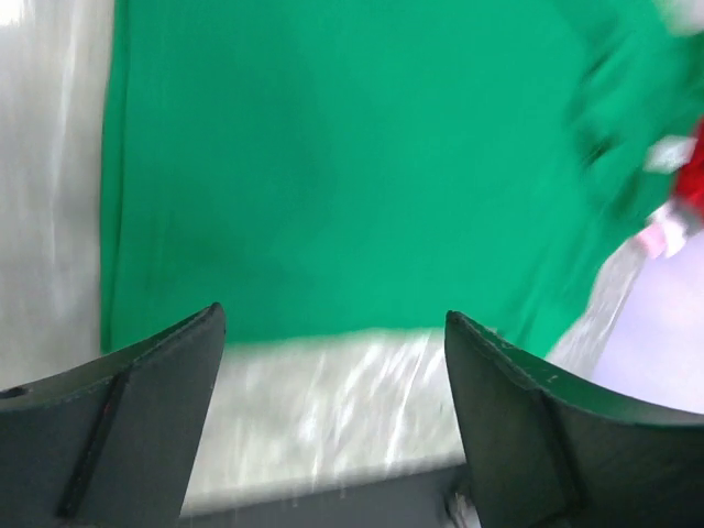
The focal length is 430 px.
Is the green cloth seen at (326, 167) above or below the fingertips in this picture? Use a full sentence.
In the picture, the green cloth seen at (326, 167) is above the fingertips.
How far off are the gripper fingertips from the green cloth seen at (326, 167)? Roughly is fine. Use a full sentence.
Distance from the claw tips to the green cloth seen at (326, 167) is estimated at 12 cm.
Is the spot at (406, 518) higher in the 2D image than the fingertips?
No.
